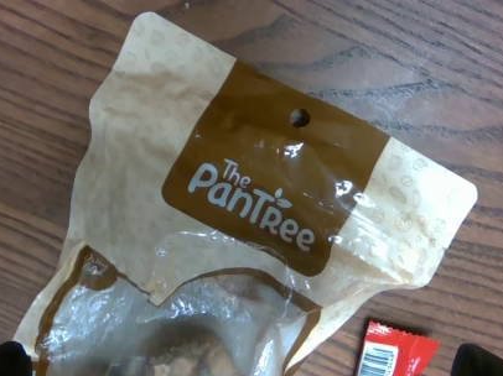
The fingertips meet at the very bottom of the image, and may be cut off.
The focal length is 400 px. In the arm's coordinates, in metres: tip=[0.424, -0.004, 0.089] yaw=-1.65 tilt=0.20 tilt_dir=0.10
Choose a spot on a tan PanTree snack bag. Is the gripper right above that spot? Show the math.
Tan PanTree snack bag: at (260, 212)
Going straight down, the gripper lands at: (238, 265)
Offset right in the image ≈ 0.008 m
Offset up in the image ≈ 0.023 m
Image right, in the arm's axes = (cos(yaw), sin(yaw)) = (cos(-1.65), sin(-1.65)) = (-0.079, -0.997)
Image up, in the arm's axes = (-sin(yaw), cos(yaw)) = (0.997, -0.079)
Move = offset right × image right + offset up × image up = 0.008 × (-0.079, -0.997) + 0.023 × (0.997, -0.079) = (0.022, -0.010) m
Goal = tip + move = (0.424, -0.004) + (0.022, -0.010) = (0.446, -0.014) m
Distance to move = √(0.022² + (-0.010)²) = 0.024 m
Lined up (within 0.02 m)? 0.024 ≥ 0.02, so no
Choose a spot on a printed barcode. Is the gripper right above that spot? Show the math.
Printed barcode: at (378, 359)
Going straight down, the gripper lands at: (238, 265)
Offset right in the image ≈ 0.066 m
Offset up in the image ≈ -0.052 m
Image right, in the arm's axes = (cos(yaw), sin(yaw)) = (cos(-1.65), sin(-1.65)) = (-0.079, -0.997)
Image up, in the arm's axes = (-sin(yaw), cos(yaw)) = (0.997, -0.079)
Move = offset right × image right + offset up × image up = 0.066 × (-0.079, -0.997) + (-0.052) × (0.997, -0.079) = (-0.057, -0.062) m
Goal = tip + move = (0.424, -0.004) + (-0.057, -0.062) = (0.367, -0.066) m
Distance to move = √((-0.057)² + (-0.062)²) = 0.084 m
Lined up (within 0.02 m)? 0.084 ≥ 0.02, so no
